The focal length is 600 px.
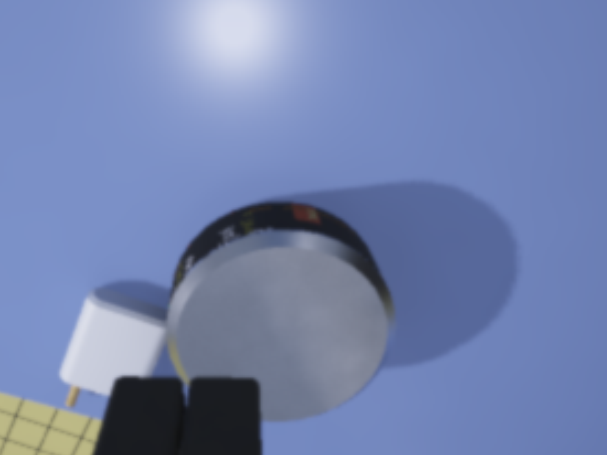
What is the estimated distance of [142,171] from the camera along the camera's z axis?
0.728 feet

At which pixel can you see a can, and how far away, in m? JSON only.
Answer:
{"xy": [281, 308], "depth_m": 0.213}

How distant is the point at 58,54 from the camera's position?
0.659 ft

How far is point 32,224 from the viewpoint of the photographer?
0.224 meters

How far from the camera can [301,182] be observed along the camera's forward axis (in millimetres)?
232

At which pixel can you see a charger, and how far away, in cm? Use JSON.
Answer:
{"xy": [113, 341], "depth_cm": 23.5}

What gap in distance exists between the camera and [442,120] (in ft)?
0.752

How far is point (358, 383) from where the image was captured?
23.1 cm
